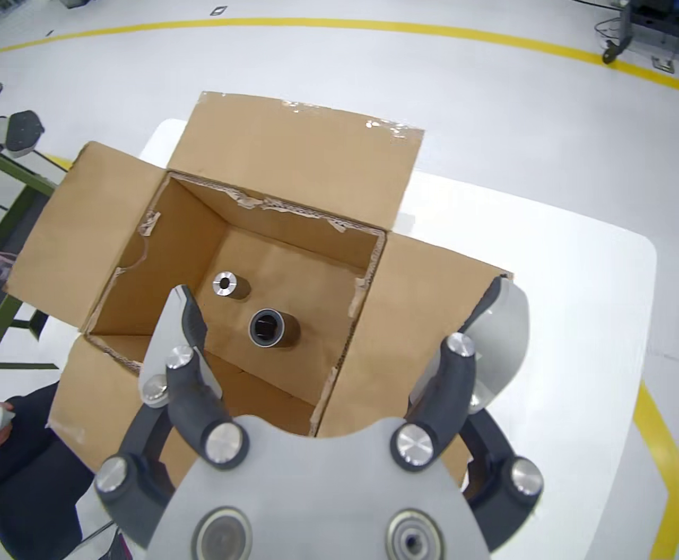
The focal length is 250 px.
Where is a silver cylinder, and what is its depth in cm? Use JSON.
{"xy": [229, 286], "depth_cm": 38.1}
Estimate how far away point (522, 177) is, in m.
1.06
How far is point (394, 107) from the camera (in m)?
1.26
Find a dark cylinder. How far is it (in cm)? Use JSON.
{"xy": [271, 329], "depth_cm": 35.8}
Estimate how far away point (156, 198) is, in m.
0.32
